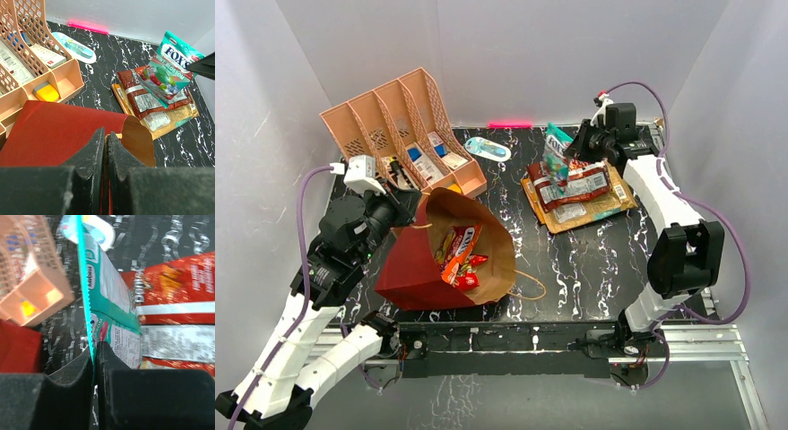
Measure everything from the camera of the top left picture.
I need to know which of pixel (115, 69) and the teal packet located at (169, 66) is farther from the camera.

pixel (115, 69)

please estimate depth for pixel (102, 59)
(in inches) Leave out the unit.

26.2

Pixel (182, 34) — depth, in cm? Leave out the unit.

88.1

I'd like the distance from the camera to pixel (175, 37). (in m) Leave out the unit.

0.467

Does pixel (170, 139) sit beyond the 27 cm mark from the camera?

yep

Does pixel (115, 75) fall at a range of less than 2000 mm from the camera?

yep

